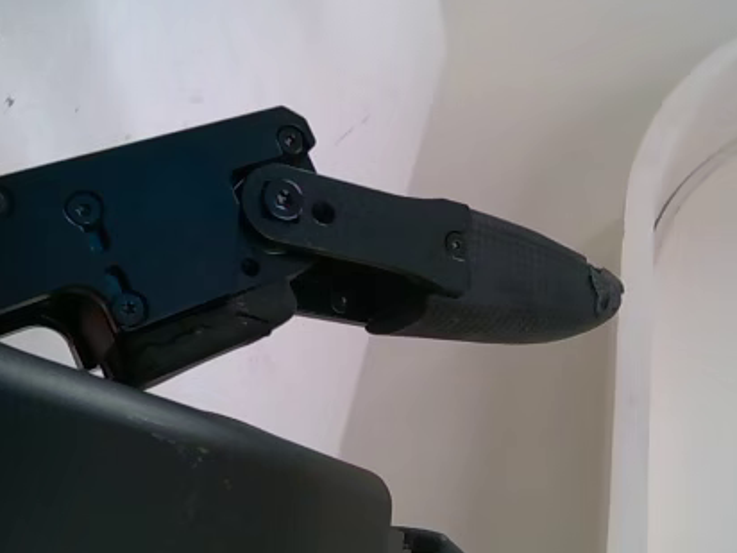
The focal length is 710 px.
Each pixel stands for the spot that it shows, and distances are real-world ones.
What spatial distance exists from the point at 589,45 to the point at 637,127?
156 mm

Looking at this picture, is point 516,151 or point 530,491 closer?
point 530,491

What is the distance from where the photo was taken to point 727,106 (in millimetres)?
820

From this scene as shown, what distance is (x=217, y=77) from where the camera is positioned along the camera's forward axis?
38.1 centimetres

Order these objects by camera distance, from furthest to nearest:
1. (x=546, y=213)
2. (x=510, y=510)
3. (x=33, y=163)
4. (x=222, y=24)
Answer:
(x=546, y=213)
(x=510, y=510)
(x=222, y=24)
(x=33, y=163)

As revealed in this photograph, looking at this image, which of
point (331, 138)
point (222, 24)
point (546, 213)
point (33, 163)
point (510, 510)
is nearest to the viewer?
point (33, 163)

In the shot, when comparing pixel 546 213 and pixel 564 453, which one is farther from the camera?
pixel 546 213

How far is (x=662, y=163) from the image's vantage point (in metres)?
0.75

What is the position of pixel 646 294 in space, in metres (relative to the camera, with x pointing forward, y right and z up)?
(0.667, 0.258, -0.017)

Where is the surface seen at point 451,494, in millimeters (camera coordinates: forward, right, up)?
(656, 78, -205)

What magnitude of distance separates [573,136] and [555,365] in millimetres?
321

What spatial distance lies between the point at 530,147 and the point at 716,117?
0.21m

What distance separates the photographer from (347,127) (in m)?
0.57

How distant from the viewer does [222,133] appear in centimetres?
9.1

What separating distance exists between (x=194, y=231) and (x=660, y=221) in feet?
2.72

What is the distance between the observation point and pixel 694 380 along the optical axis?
721 mm

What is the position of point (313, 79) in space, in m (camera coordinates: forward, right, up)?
(0.502, -0.039, 0.139)

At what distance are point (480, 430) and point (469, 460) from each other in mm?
32

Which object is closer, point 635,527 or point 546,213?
point 635,527

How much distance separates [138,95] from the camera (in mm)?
318

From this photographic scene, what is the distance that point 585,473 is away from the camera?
2.145 ft

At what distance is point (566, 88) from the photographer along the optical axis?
0.93 metres

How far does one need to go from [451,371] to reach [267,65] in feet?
1.29
